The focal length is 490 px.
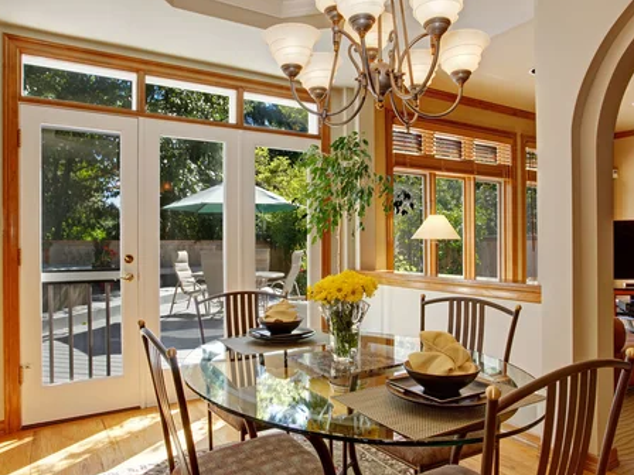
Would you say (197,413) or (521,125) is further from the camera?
(521,125)

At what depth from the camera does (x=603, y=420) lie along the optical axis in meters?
2.53

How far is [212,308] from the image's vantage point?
3836mm

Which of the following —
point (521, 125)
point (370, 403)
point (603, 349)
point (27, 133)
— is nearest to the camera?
point (370, 403)

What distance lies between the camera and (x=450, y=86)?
474 cm

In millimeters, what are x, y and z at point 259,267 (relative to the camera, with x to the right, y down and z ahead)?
(-462, 245, 3953)

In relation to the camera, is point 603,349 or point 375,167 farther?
point 375,167

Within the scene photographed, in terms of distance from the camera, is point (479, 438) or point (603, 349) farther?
point (603, 349)

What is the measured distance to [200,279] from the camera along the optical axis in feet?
12.3

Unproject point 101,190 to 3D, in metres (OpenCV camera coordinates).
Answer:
(-1.49, -0.33, 3.39)

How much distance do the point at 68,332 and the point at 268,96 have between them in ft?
7.62

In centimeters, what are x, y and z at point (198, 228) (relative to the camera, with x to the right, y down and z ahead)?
(-90, -7, 373)

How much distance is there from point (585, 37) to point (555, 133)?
1.58ft

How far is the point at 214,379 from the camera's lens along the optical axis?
1.84 meters

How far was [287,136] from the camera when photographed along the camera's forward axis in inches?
160

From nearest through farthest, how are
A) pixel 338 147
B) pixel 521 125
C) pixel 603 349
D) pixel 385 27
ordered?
1. pixel 385 27
2. pixel 603 349
3. pixel 338 147
4. pixel 521 125

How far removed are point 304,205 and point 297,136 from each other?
22.9 inches

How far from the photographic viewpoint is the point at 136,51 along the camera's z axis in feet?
11.4

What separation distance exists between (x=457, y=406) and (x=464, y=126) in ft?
14.6

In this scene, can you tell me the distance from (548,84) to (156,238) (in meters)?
2.70

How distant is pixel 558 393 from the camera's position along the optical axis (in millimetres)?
1196

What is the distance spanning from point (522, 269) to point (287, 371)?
4.72m

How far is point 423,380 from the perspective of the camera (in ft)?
4.73
